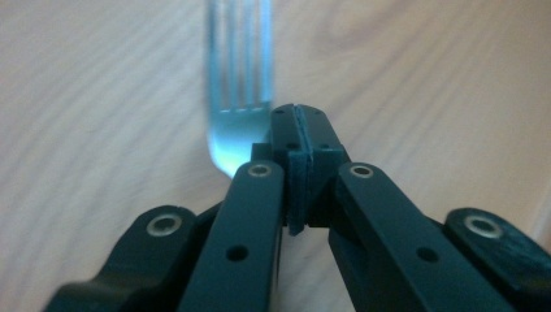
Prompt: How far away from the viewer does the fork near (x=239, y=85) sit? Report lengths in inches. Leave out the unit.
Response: 4.1

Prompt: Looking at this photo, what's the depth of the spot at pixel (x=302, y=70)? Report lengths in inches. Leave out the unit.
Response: 4.4

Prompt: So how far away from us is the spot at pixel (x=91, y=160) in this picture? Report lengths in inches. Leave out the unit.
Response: 3.6

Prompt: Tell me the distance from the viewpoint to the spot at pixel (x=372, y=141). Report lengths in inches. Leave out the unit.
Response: 4.6

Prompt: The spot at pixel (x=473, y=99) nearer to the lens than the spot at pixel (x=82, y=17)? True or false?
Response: false

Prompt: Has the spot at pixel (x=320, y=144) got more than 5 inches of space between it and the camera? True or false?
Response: false

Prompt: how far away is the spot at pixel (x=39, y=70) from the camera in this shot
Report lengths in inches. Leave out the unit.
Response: 3.5

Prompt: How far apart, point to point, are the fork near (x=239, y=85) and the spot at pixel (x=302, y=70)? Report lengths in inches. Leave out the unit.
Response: 1.0

